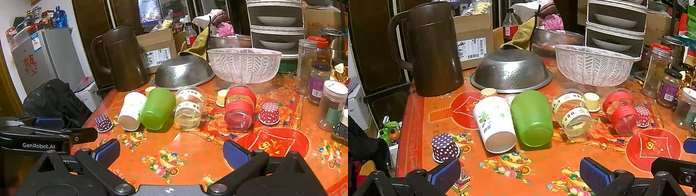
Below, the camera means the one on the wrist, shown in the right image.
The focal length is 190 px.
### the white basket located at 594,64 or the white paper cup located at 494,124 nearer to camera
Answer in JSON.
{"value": "white paper cup"}

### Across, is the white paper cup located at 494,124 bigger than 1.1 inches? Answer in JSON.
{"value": true}

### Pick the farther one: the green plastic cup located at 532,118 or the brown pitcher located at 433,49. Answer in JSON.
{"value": "brown pitcher"}

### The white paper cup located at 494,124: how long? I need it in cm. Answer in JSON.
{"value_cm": 10.0}

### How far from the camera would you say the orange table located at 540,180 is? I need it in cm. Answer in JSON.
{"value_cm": 27.6}

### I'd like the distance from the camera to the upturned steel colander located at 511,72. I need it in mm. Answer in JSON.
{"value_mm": 513}

